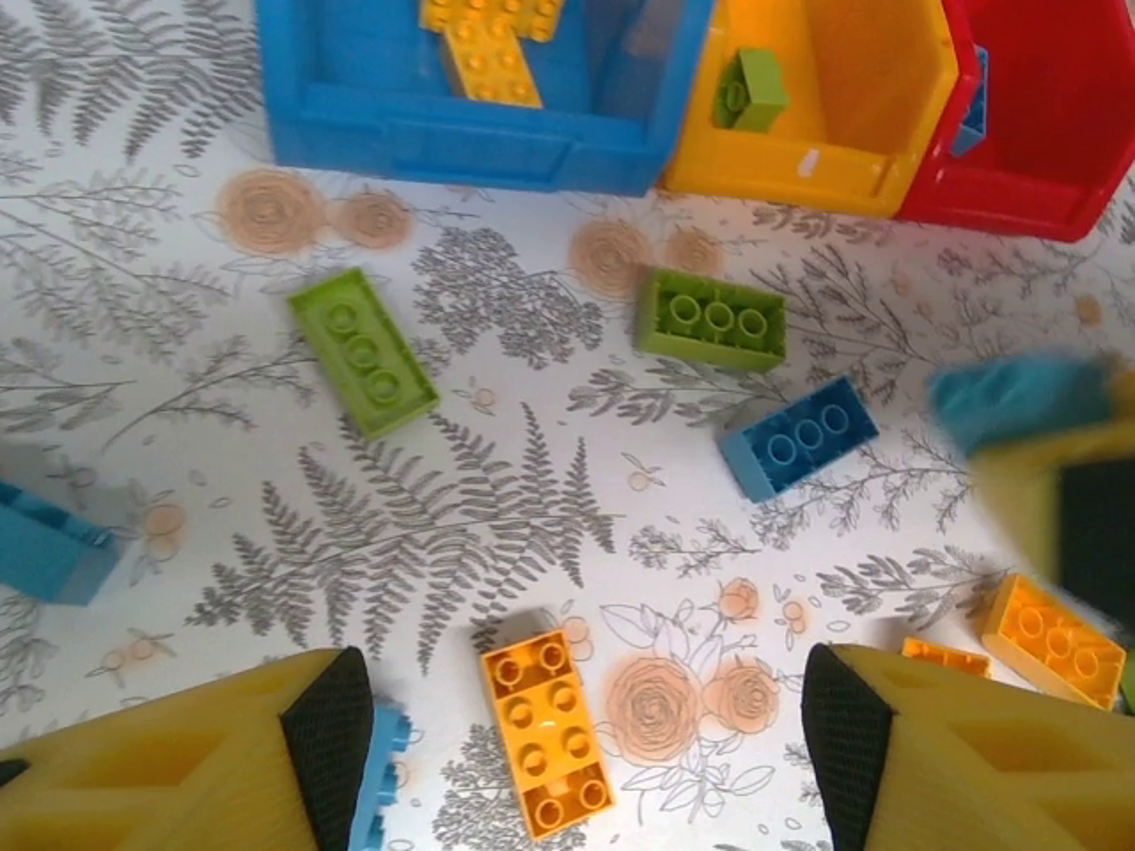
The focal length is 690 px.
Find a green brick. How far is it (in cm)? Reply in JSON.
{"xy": [357, 341], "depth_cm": 26.8}
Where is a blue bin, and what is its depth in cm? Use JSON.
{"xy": [360, 98], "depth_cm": 24.2}
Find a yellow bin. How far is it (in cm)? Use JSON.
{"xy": [869, 66], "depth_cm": 34.2}
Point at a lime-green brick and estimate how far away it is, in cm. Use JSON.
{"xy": [751, 101], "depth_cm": 32.5}
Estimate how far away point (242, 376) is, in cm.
26.2
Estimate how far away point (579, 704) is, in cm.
24.2
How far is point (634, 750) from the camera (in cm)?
26.4
